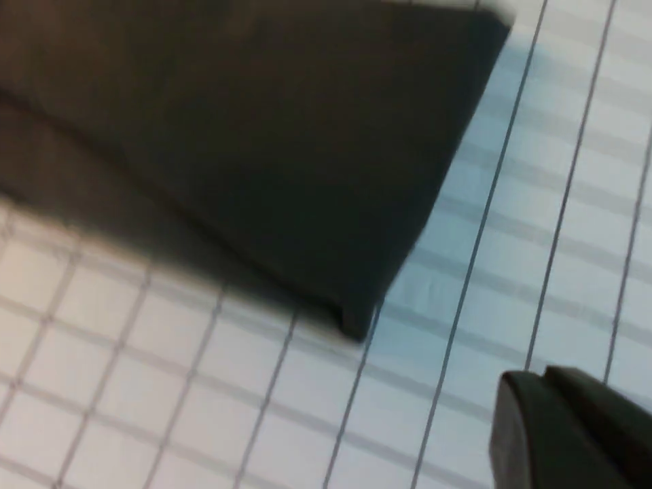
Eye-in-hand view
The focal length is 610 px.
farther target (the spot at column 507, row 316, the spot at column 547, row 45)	The spot at column 547, row 45.
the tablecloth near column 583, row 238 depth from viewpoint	431 mm.
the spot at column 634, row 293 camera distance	416 mm.
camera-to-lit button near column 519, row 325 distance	No lit button in this image.
